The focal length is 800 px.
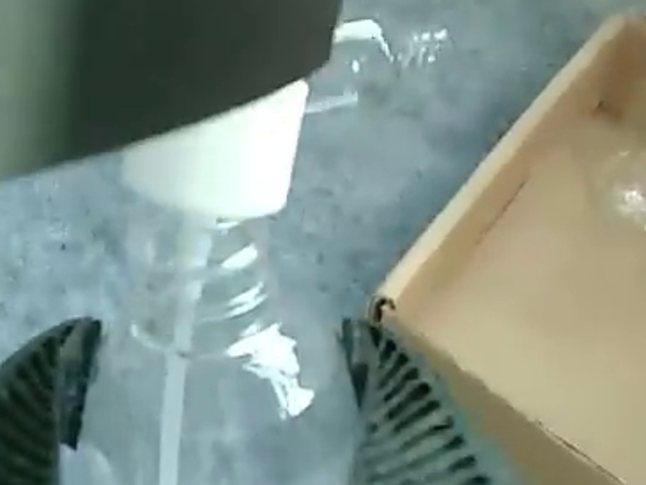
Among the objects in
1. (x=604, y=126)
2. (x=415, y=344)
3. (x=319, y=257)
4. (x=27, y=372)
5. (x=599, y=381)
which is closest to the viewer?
(x=27, y=372)

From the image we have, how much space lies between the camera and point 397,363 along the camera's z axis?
4.62 inches

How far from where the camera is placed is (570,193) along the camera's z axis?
0.298 metres

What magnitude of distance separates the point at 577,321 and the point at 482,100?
0.100 metres

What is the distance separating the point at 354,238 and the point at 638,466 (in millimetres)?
109

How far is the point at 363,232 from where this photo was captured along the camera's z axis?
0.284 meters

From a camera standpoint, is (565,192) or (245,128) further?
(565,192)

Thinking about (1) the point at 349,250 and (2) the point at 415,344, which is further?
(1) the point at 349,250

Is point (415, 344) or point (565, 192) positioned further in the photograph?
point (565, 192)

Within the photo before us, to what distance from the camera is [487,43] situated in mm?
341

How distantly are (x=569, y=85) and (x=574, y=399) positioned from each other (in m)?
0.102

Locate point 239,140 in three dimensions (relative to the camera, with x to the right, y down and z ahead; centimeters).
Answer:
(-1.1, -1.4, 10.9)

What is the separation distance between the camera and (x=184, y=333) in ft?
0.373

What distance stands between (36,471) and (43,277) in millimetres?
186

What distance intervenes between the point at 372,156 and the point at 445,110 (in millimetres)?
38

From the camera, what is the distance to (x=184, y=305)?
11.3 centimetres

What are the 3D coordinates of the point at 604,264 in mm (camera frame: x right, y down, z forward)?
(94, 7, 282)

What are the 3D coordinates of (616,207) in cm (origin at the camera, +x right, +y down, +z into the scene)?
(10.4, -1.3, 29.5)

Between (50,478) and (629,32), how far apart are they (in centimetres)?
26.5

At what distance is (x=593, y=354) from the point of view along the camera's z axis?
26.3 cm

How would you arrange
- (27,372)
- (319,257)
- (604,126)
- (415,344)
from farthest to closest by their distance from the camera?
(604,126), (319,257), (415,344), (27,372)

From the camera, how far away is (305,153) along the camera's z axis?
302 mm

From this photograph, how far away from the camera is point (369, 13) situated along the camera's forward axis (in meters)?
0.347
